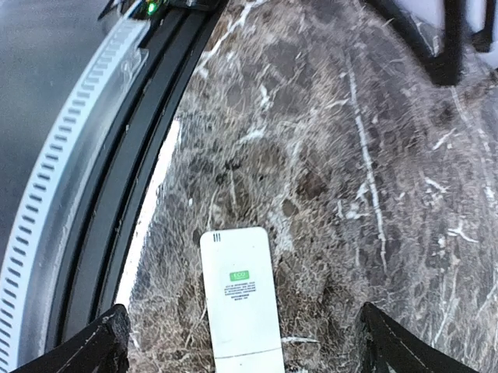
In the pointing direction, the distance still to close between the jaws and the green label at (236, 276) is 87 millimetres.
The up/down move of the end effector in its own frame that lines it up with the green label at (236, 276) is 60 millimetres down.
